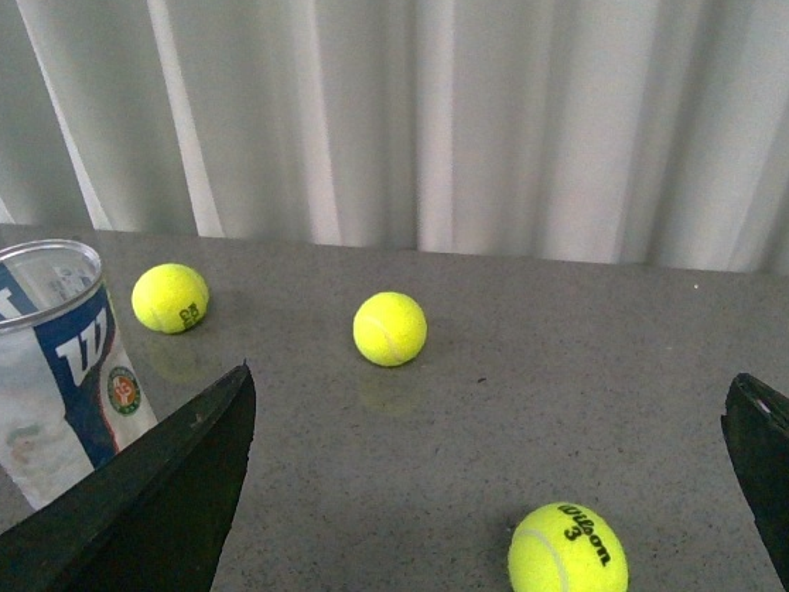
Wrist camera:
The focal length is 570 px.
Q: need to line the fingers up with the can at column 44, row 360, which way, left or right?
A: left
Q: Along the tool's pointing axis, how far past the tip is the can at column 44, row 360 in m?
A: roughly 0.114 metres
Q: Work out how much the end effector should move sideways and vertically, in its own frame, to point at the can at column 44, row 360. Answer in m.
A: 0.180 metres to the left, 0.092 metres down
